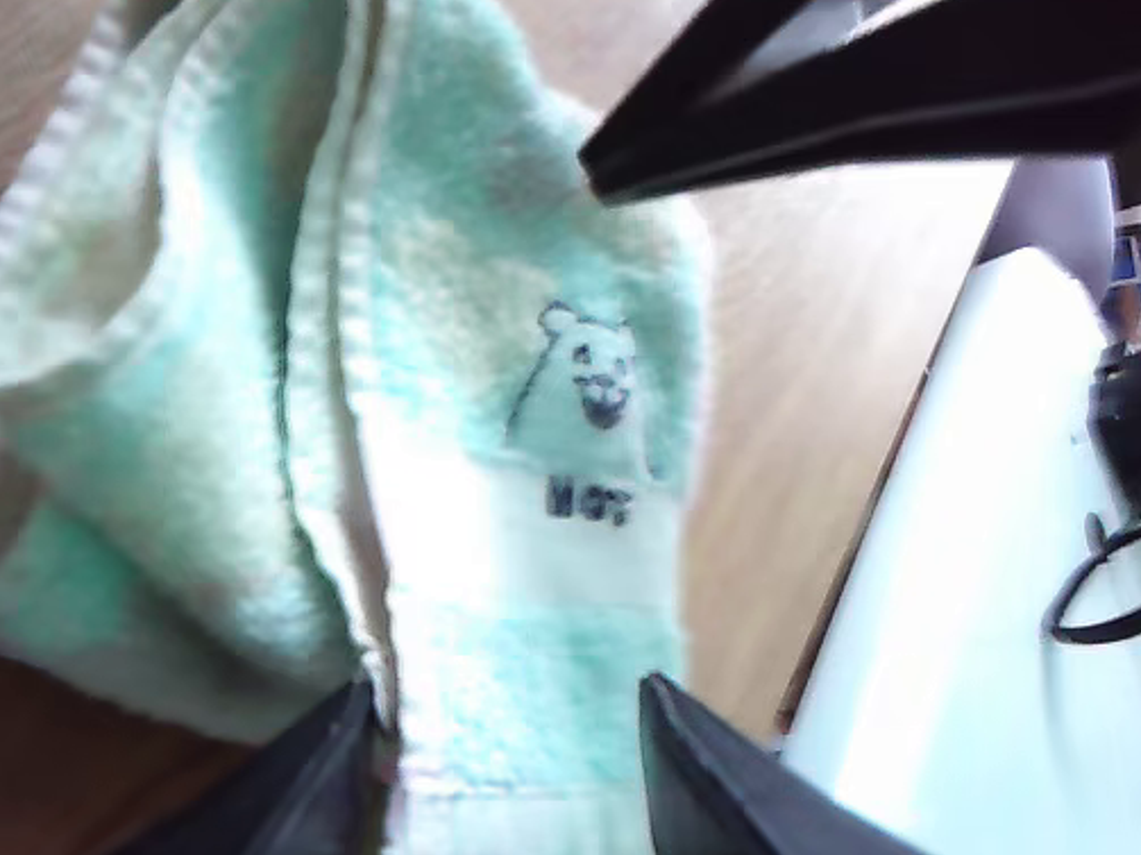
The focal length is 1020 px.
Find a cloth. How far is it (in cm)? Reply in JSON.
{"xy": [314, 350], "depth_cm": 14.5}
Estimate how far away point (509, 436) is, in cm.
16.5
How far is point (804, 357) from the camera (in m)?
0.294
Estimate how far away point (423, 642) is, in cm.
14.0
